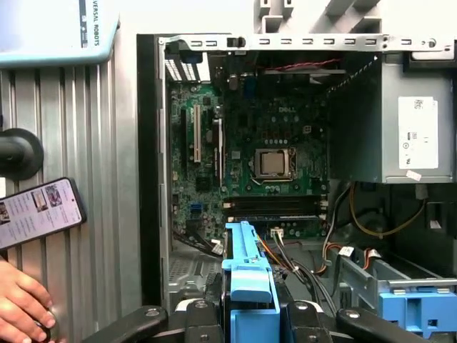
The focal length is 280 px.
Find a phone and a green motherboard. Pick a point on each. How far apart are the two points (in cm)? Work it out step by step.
Phone: at (48, 209), depth ≈ 44.0 cm
Green motherboard: at (240, 146), depth ≈ 44.1 cm
Difference across the image ≈ 31.8 cm
Depth difference = 44.1 - 44.0 = 0.1 cm
Distance = √(difference across the image² + depth difference²) = √(31.8² + 0.1²) = 31.8 cm
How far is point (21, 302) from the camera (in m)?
0.42
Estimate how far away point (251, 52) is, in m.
0.29
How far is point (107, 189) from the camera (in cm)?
45.3
